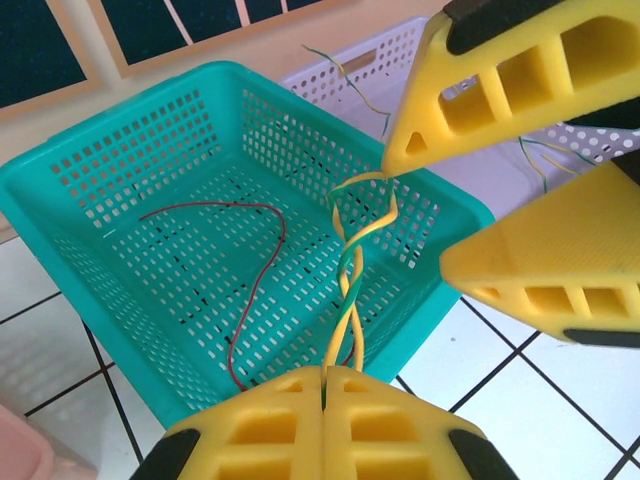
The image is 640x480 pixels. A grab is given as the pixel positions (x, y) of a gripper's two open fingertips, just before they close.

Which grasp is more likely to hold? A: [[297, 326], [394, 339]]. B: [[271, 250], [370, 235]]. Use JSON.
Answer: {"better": "A", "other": "slips"}

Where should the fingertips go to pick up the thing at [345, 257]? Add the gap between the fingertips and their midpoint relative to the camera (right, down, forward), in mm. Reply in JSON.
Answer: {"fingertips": [[307, 303], [389, 311]], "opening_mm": 29, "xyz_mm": [11, 23, 143]}

